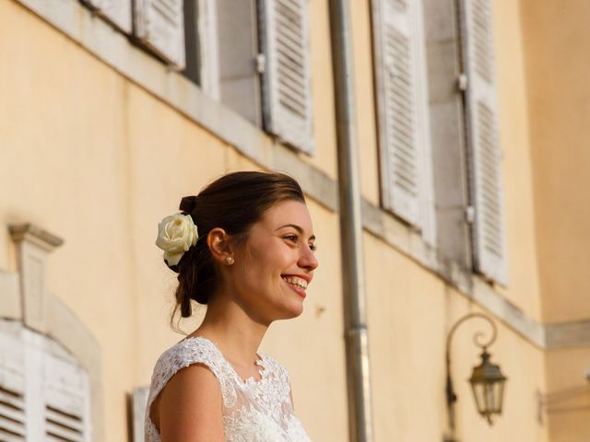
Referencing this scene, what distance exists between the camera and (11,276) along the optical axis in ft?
27.4

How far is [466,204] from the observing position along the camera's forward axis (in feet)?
53.2

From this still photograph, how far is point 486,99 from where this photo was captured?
55.5ft

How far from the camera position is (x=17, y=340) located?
832 cm

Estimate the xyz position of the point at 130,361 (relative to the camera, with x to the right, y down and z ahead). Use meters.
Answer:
(-0.66, 0.57, 9.40)

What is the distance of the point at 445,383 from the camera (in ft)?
49.4

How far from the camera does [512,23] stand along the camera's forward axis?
753 inches

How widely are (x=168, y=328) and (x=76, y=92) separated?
3.99ft

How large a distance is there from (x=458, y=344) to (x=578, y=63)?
4.27 m

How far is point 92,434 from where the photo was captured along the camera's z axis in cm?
887

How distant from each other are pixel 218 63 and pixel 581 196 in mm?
7500

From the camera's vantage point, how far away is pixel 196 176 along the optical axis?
34.9ft

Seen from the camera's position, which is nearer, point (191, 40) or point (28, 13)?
point (28, 13)

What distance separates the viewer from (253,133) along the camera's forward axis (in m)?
11.5

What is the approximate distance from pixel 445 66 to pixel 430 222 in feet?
4.74

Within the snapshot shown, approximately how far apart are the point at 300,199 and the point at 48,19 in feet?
12.3

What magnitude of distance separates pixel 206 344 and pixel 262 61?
22.6 feet

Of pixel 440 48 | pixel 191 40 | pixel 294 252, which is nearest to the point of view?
pixel 294 252

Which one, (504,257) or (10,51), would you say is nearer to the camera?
(10,51)

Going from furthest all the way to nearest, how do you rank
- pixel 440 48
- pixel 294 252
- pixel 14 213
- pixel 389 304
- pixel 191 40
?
pixel 440 48 > pixel 389 304 > pixel 191 40 > pixel 14 213 > pixel 294 252

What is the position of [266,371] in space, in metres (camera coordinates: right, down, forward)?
(-0.07, 0.35, 5.49)

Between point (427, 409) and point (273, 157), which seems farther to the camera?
point (427, 409)

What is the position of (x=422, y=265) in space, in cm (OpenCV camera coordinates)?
(80, 28, 1469)
